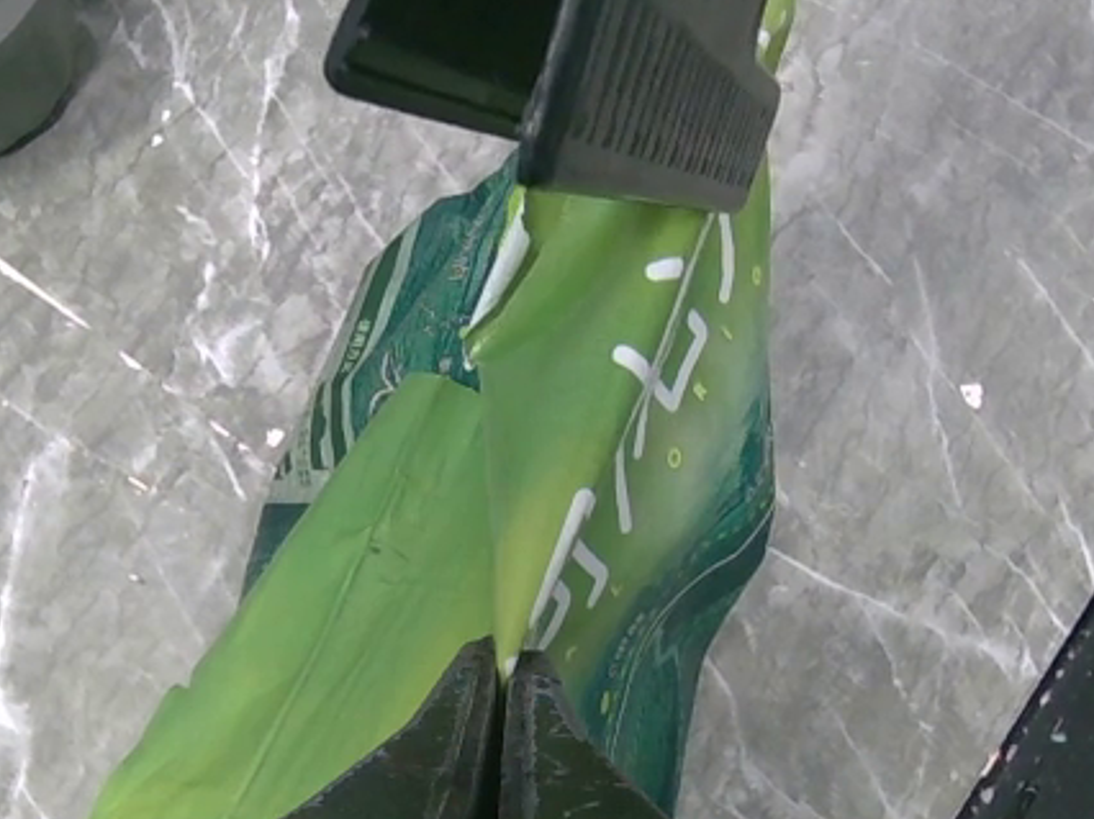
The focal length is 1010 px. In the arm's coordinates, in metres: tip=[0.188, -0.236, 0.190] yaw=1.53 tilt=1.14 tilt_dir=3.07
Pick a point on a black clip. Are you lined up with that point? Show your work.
Black clip: pixel (591, 44)
Spot straight below the gripper: (496, 749)
Gap right in the picture ~ 0.004 m
Gap up in the picture ~ 0.036 m
Picture right, in the arm's axes = (cos(yaw), sin(yaw)) = (cos(1.53), sin(1.53)) = (0.041, 0.999)
Picture up, in the arm's axes = (-sin(yaw), cos(yaw)) = (-0.999, 0.041)
Move = gap right * picture right + gap up * picture up = 0.004 * (0.041, 0.999) + 0.036 * (-0.999, 0.041) = (-0.036, 0.005) m
New position = tip + move = (0.188, -0.236) + (-0.036, 0.005) = (0.152, -0.231) m
Length of the move = sqrt((-0.036)**2 + 0.005**2) = 0.036 m
Lined up (within 0.02 m)? 0.036 >= 0.02, so no
